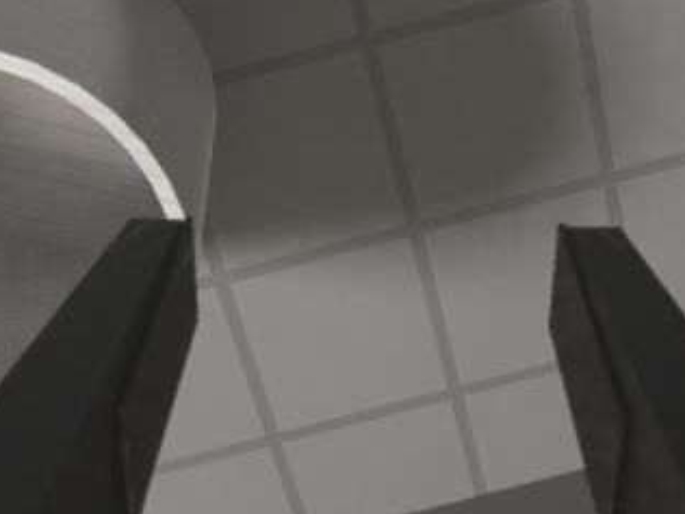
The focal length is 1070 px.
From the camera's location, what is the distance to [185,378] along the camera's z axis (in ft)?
1.04

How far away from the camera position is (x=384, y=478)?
33.8 cm

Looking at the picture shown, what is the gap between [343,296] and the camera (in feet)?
1.01

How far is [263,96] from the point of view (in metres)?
0.28

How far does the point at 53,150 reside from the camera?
279 millimetres

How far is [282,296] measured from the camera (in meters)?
0.31
